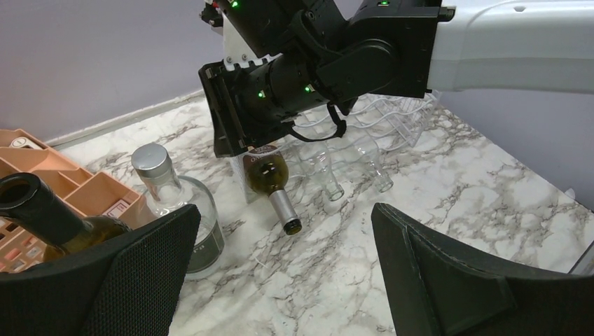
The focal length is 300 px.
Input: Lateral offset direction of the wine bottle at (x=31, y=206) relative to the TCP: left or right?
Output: left
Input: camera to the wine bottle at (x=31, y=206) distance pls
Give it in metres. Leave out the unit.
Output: 0.191
